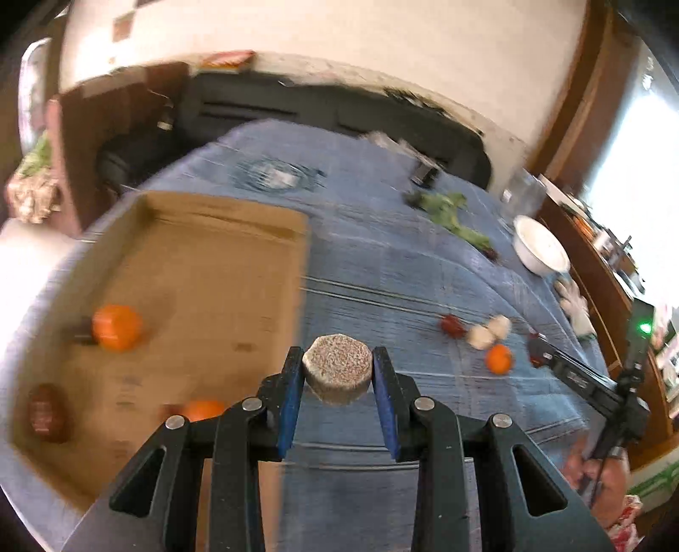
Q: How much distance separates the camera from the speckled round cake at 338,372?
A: Around 10.3 cm.
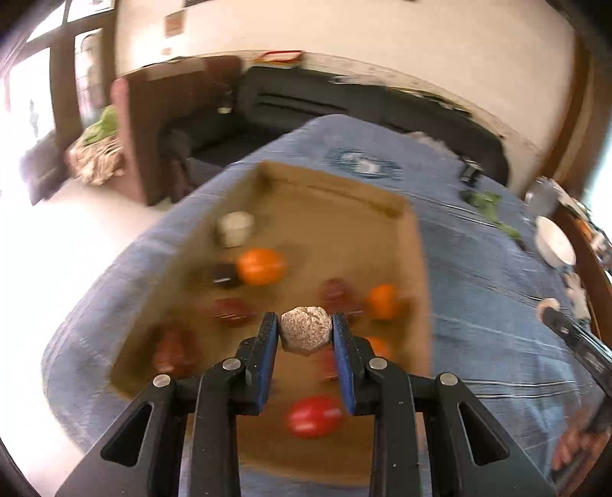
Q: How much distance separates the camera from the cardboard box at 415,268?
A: Around 21.3 cm.
